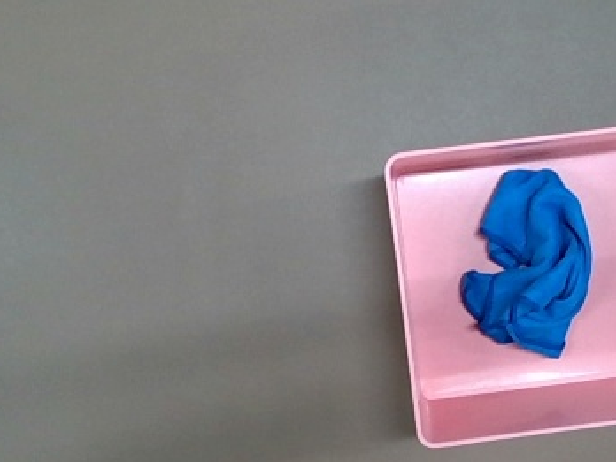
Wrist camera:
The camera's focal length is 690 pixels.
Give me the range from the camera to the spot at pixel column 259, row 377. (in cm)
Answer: 64.9 centimetres.
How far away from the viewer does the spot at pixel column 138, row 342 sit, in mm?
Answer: 658 millimetres.
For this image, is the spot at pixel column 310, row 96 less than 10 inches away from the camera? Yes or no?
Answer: No.
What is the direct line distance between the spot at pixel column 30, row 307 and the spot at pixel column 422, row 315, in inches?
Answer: 14.5 inches.
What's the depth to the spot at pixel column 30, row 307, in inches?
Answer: 26.2 inches.
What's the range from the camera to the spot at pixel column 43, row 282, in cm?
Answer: 66.4 centimetres.
